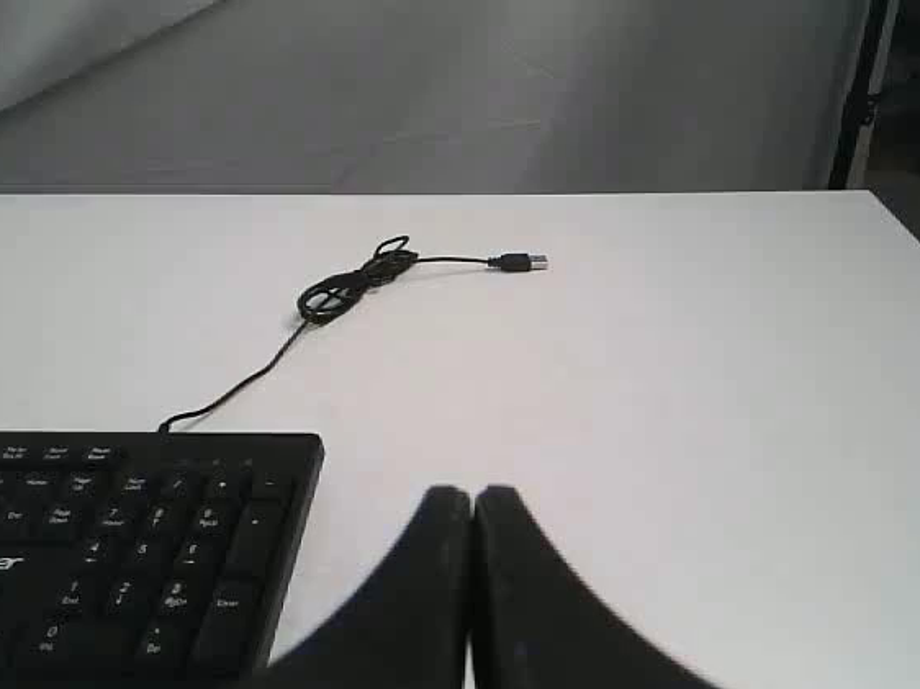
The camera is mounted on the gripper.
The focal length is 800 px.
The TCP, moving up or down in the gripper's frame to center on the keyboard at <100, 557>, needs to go 0.10 m down.
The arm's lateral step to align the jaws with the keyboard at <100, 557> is 0.14 m left.
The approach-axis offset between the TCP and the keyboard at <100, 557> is 0.16 m.
